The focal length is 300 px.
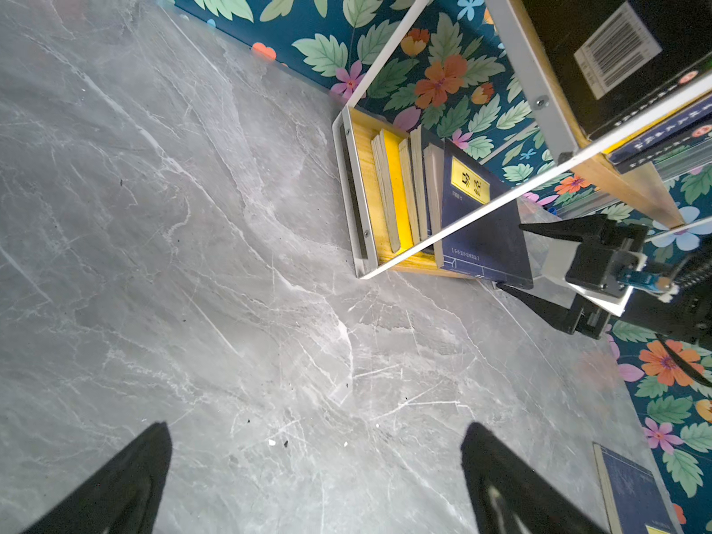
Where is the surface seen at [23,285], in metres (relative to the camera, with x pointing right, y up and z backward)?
(-0.206, -0.011, -0.160)

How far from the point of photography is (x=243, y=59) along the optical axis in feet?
1.125

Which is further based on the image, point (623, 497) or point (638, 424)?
point (638, 424)

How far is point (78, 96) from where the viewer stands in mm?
216

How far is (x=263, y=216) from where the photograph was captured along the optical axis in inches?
11.26

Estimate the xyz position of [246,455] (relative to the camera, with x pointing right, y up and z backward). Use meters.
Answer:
(-0.080, -0.128, -0.207)

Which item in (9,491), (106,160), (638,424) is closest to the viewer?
(9,491)

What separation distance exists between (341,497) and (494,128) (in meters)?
0.597

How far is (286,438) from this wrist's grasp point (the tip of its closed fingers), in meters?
0.162

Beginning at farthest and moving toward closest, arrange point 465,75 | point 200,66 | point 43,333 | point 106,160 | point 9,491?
1. point 465,75
2. point 200,66
3. point 106,160
4. point 43,333
5. point 9,491

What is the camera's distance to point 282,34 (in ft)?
1.242

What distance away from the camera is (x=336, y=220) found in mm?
345

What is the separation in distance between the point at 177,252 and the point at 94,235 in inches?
2.16

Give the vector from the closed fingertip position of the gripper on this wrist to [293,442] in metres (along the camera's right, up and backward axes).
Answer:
(-0.037, -0.079, -0.140)

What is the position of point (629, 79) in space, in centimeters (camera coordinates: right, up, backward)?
(15.0, 9.7, -18.9)

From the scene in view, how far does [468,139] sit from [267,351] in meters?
0.539

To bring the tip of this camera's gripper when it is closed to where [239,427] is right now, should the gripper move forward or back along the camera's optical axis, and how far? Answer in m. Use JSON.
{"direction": "forward", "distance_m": 0.117}

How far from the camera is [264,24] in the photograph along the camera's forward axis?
365 mm

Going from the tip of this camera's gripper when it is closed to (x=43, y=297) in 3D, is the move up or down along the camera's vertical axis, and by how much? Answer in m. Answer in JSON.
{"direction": "up", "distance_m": 0.034}

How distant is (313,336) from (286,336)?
29 millimetres

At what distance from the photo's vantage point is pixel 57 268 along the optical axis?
17.3cm

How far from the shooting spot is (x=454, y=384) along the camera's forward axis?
0.375 metres

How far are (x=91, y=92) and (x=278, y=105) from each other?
186mm

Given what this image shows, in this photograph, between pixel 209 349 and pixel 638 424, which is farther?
pixel 638 424

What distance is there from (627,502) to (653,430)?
0.298 metres

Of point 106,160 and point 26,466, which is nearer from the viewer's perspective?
point 26,466

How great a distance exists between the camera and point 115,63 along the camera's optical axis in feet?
0.801
